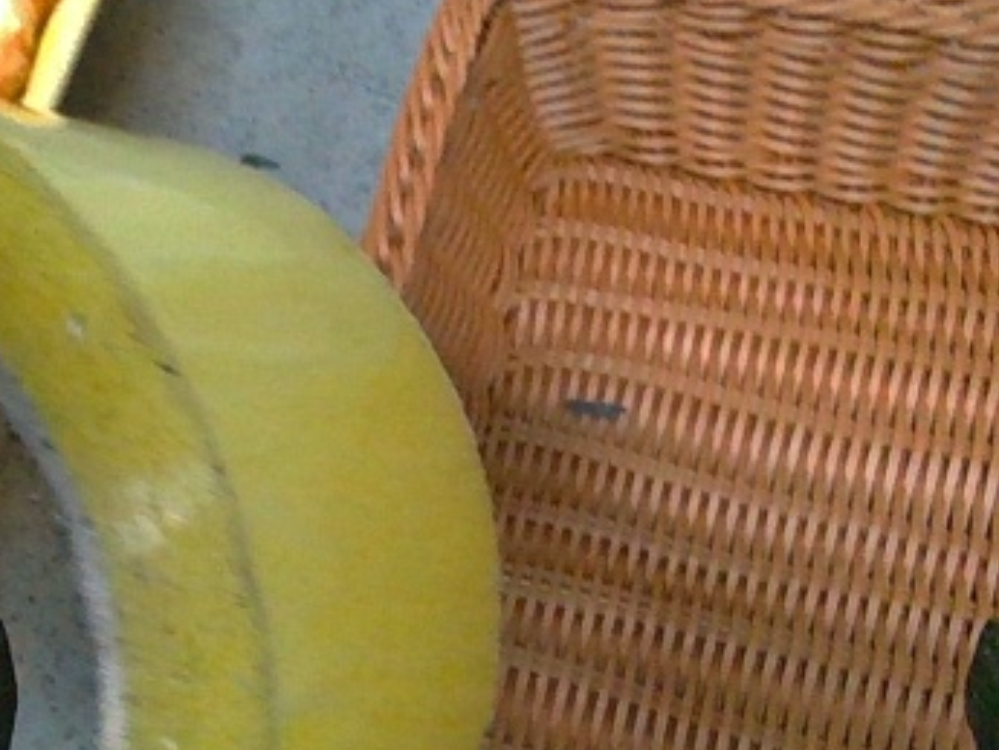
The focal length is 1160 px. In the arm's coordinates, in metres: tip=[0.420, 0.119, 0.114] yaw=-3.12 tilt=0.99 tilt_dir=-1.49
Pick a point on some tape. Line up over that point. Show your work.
Tape: pixel (195, 427)
Spot straight below the gripper: (466, 680)
Offset right in the picture ≈ -0.021 m
Offset up in the picture ≈ 0.012 m
Picture right, in the arm's axes = (cos(yaw), sin(yaw)) = (cos(-3.12), sin(-3.12)) = (-1.000, -0.022)
Picture up, in the arm's axes = (-sin(yaw), cos(yaw)) = (0.022, -1.000)
Move = offset right × picture right + offset up × picture up = -0.021 × (-1.000, -0.022) + 0.012 × (0.022, -1.000) = (0.021, -0.012) m
Goal = tip + move = (0.420, 0.119) + (0.021, -0.012) = (0.441, 0.107) m
Length of the move = √(0.021² + (-0.012)²) = 0.024 m
Lined up already (within 0.02 m)? 0.024 ≥ 0.02, so no
